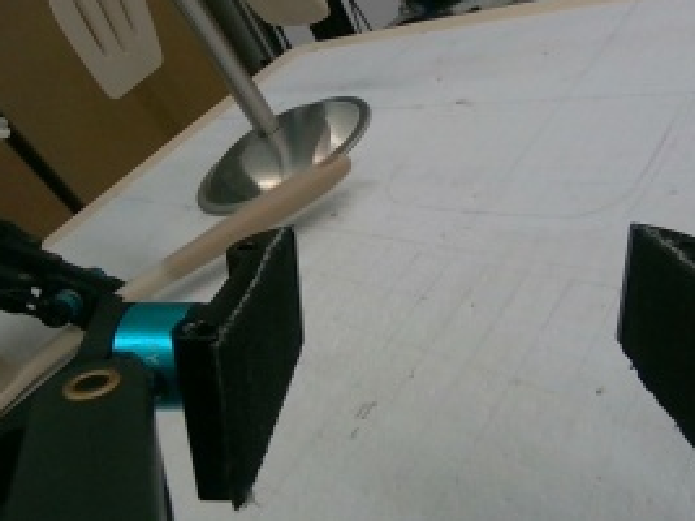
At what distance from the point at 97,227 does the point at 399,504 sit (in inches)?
16.03

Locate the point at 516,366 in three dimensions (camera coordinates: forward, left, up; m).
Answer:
(0.193, -0.059, -0.037)

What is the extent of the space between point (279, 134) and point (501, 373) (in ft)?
0.994

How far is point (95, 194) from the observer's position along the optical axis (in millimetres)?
1919

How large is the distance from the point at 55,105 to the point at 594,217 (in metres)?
1.908

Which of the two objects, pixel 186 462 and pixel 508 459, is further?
pixel 186 462

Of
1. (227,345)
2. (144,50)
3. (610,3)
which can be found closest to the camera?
(227,345)

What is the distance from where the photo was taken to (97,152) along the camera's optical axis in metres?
1.898

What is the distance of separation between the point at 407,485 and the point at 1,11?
6.423 feet

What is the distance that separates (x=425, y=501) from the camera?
173 mm

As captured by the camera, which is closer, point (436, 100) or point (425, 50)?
point (436, 100)

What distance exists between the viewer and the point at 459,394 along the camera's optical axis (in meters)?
0.195

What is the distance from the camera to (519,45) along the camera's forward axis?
39.2 centimetres

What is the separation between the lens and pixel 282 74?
610mm

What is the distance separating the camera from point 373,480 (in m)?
0.187

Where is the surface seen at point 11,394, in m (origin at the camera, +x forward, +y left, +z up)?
(0.332, 0.184, -0.073)

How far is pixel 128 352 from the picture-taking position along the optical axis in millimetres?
77

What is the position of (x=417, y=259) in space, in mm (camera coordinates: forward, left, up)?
(264, -33, 1)

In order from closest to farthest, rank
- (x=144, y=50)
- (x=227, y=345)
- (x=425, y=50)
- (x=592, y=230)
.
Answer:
(x=227, y=345) < (x=592, y=230) < (x=144, y=50) < (x=425, y=50)

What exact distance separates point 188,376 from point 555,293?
167 mm

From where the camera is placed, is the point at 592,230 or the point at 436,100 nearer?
the point at 592,230

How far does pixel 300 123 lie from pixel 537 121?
0.664ft

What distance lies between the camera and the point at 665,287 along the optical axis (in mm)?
83
